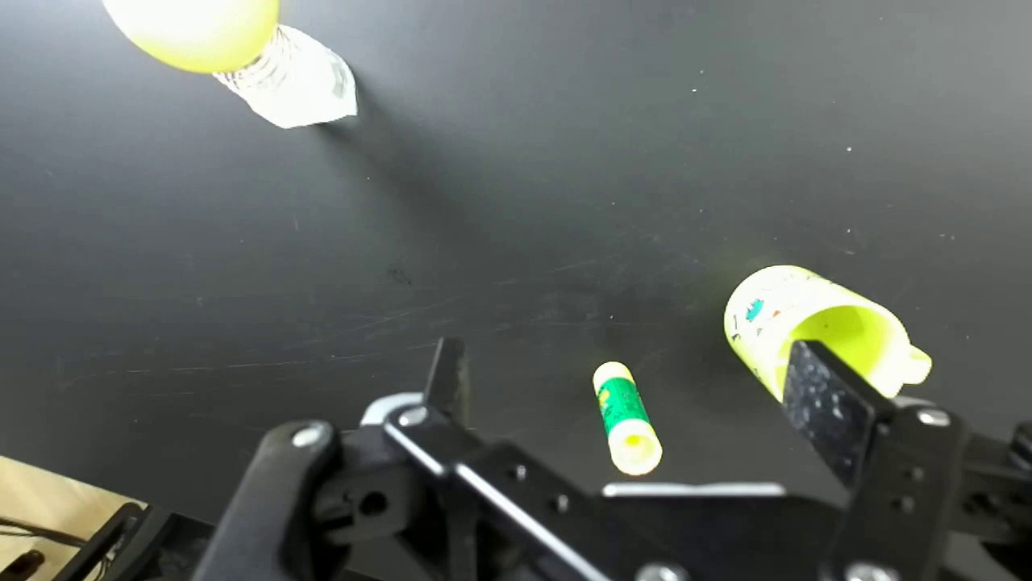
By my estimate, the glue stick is 40.2 cm from the camera.
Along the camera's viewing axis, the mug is 40.1 cm out.
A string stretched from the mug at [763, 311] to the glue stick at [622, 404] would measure 11.5 cm.
